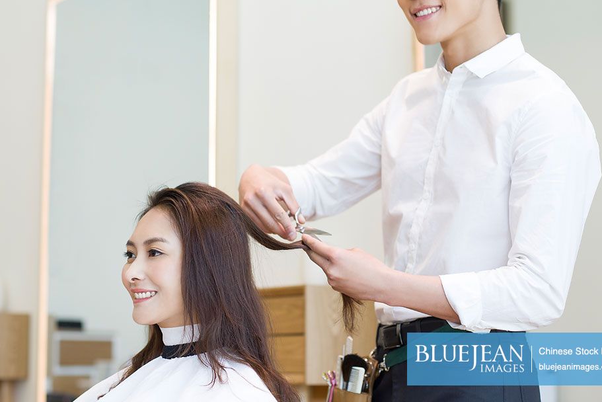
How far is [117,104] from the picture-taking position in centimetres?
372

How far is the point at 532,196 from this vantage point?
1.54 meters

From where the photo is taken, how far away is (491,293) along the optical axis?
1.51 m

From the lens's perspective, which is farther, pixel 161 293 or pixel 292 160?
pixel 292 160

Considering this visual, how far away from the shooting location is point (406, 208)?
1.76 m

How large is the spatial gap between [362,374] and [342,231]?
4.28 ft

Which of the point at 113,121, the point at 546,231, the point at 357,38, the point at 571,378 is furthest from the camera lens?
the point at 113,121

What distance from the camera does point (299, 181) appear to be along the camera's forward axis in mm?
2022

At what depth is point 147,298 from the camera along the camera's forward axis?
181cm

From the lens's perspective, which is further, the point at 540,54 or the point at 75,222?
the point at 75,222

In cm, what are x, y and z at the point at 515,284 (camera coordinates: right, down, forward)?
(35, 14, 151)

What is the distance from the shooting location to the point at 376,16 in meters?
3.00

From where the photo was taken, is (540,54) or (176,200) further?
(540,54)

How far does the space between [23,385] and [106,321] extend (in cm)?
84

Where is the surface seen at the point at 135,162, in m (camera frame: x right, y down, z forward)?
(-0.65, -0.15, 3.60)

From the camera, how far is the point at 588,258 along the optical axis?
241 cm

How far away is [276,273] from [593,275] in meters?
1.13

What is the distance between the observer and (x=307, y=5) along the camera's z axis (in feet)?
10.5

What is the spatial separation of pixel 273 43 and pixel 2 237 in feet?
6.05

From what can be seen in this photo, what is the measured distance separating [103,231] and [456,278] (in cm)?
242

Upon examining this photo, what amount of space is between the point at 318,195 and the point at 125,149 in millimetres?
1777

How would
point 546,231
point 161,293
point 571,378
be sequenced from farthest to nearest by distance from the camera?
1. point 571,378
2. point 161,293
3. point 546,231

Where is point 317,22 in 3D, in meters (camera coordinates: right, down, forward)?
(0.06, -0.61, 3.16)
